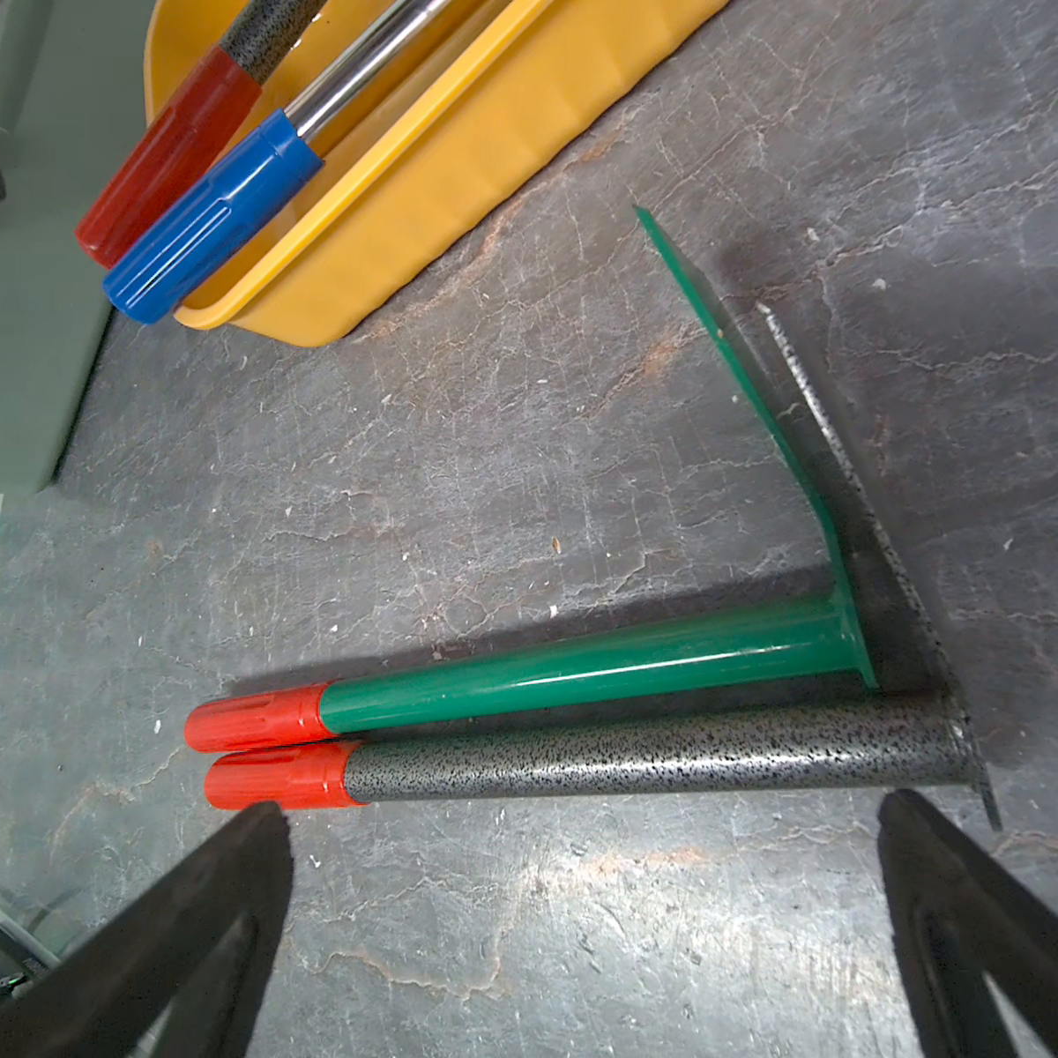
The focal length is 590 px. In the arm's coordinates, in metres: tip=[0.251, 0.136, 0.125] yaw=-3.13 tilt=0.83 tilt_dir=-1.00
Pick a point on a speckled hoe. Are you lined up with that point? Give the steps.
Speckled hoe: pixel (643, 756)
Going straight down, the gripper lands at: (734, 765)
Error right in the image ≈ -0.029 m
Error up in the image ≈ -0.001 m
Image right, in the arm's axes = (cos(yaw), sin(yaw)) = (cos(-3.13), sin(-3.13)) = (-1.000, -0.012)
Image up, in the arm's axes = (-sin(yaw), cos(yaw)) = (0.012, -1.000)
Move = error right * image right + error up * image up = -0.029 * (-1.000, -0.012) + (-0.001) * (0.012, -1.000) = (0.029, 0.001) m
New position = tip + move = (0.251, 0.136) + (0.029, 0.001) = (0.280, 0.137) m
Length of the move = sqrt(0.029^2 + 0.001^2) = 0.029 m
Lined up (within 0.02 m)? 0.029 >= 0.02, so no
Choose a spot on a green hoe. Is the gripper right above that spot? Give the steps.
Green hoe: pixel (569, 674)
Going straight down, the gripper lands at: (734, 765)
Error right in the image ≈ -0.060 m
Error up in the image ≈ 0.022 m
Image right, in the arm's axes = (cos(yaw), sin(yaw)) = (cos(-3.13), sin(-3.13)) = (-1.000, -0.012)
Image up, in the arm's axes = (-sin(yaw), cos(yaw)) = (0.012, -1.000)
Move = error right * image right + error up * image up = -0.060 * (-1.000, -0.012) + 0.022 * (0.012, -1.000) = (0.060, -0.021) m
New position = tip + move = (0.251, 0.136) + (0.060, -0.021) = (0.311, 0.115) m
Length of the move = sqrt(0.060^2 + (-0.021)^2) = 0.064 m
Lined up (within 0.02 m)? 0.064 >= 0.02, so no
